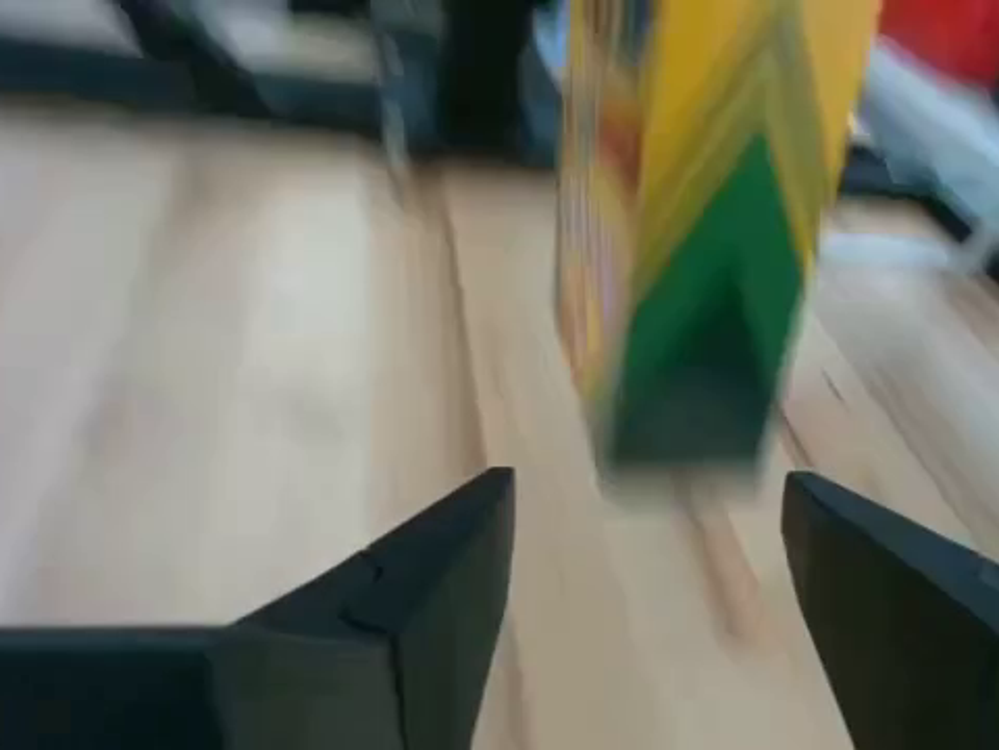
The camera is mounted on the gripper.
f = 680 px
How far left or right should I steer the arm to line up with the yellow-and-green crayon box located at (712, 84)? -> 0.3 centimeters to the right
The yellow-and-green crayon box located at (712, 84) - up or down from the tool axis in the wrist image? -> up
